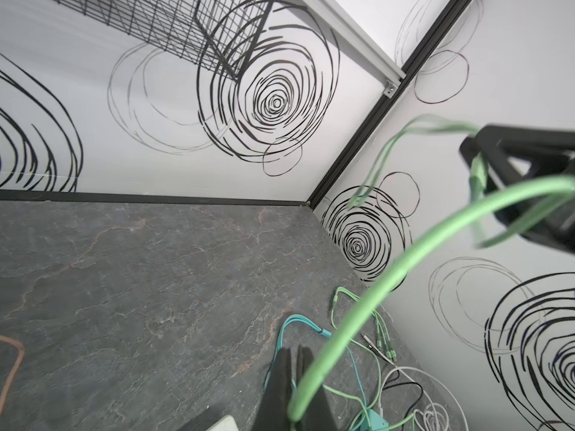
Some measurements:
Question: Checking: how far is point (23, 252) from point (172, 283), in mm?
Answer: 181

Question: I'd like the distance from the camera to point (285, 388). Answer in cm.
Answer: 7.1

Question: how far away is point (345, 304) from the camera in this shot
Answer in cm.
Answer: 58.3

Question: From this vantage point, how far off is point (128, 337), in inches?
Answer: 12.8

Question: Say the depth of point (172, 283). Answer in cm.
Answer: 40.2

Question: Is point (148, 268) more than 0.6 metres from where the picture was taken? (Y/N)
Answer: N

